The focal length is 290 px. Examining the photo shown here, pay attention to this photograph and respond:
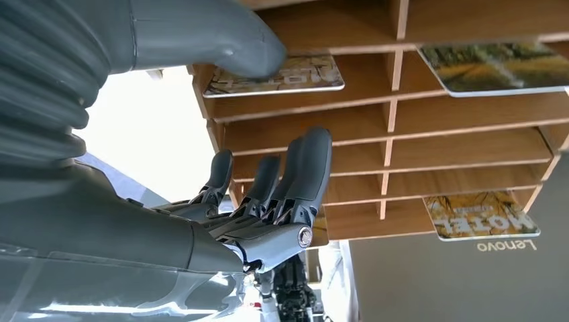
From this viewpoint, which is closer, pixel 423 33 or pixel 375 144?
pixel 423 33

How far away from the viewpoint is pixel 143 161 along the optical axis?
1.201 feet

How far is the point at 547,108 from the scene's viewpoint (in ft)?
0.502

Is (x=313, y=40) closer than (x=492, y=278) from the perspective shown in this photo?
Yes

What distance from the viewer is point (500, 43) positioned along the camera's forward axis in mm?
125

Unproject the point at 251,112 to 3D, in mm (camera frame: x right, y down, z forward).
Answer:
(-17, -28, 152)

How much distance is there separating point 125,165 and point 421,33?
36.3cm

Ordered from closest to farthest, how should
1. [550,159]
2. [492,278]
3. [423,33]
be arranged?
[423,33]
[550,159]
[492,278]

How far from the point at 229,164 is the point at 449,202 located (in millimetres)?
141

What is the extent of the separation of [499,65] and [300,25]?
8.5 centimetres

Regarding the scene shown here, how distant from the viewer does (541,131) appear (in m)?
0.176

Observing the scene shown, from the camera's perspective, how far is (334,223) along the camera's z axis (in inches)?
8.46

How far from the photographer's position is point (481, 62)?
0.379 feet

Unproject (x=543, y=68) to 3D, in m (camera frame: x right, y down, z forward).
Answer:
(0.099, -0.037, 0.109)

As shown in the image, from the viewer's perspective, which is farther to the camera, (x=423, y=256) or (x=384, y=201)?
(x=423, y=256)

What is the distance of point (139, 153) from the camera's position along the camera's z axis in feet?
1.144

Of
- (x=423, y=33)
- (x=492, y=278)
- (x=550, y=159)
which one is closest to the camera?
(x=423, y=33)

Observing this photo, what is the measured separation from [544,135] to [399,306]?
21.3cm

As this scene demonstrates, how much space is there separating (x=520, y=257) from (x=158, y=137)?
1.373 ft

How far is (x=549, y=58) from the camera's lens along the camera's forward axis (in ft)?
0.371

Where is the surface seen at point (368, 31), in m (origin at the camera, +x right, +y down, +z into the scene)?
(0.039, -0.061, 0.132)

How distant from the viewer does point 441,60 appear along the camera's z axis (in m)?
0.120
